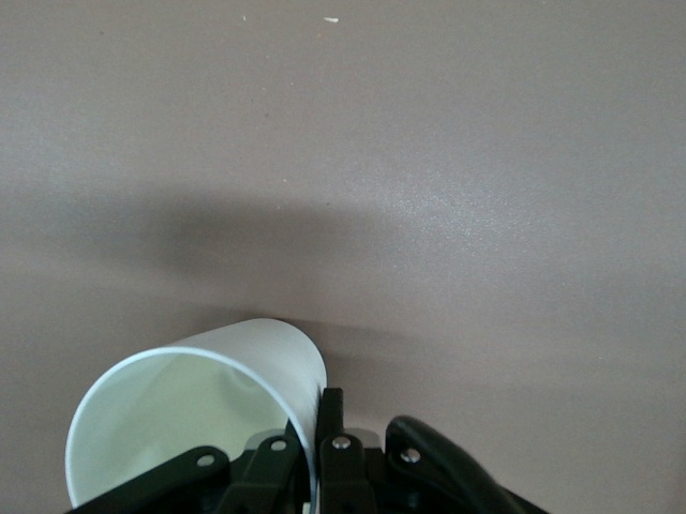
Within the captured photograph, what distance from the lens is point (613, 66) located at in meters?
0.190

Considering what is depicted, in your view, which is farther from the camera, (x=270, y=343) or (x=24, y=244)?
(x=24, y=244)

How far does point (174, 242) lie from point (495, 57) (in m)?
0.173

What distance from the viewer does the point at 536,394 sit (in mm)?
202

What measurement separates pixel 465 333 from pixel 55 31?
0.775 ft

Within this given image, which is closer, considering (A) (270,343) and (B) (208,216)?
(A) (270,343)

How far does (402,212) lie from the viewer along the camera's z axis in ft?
0.639

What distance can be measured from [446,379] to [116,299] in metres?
0.164

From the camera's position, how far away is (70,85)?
7.46 inches

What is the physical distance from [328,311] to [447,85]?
119mm

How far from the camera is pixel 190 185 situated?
19.3 centimetres

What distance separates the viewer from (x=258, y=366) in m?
0.124

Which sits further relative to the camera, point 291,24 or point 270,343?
point 291,24

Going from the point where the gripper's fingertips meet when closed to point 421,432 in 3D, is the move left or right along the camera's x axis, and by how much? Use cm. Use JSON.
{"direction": "right", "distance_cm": 3.5}

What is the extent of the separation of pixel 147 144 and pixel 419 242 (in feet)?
0.443

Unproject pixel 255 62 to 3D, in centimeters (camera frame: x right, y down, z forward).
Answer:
(-4.1, -9.0, 18.9)

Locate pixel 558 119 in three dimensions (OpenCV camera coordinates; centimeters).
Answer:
(10.0, -6.5, 19.2)

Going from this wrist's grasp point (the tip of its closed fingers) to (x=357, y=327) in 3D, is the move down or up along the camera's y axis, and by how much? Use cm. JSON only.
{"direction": "up", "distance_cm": 2.7}

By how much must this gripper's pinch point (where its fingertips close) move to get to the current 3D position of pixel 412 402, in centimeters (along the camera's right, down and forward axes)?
(4.3, 1.0, 3.8)

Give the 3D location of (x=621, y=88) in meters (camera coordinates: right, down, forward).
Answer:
(0.128, -0.079, 0.191)

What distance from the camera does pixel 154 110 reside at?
191 mm

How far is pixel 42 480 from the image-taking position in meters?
0.204

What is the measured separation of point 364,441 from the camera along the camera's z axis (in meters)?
0.192

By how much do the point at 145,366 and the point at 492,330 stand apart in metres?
0.151

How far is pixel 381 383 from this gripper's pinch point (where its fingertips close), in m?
0.047
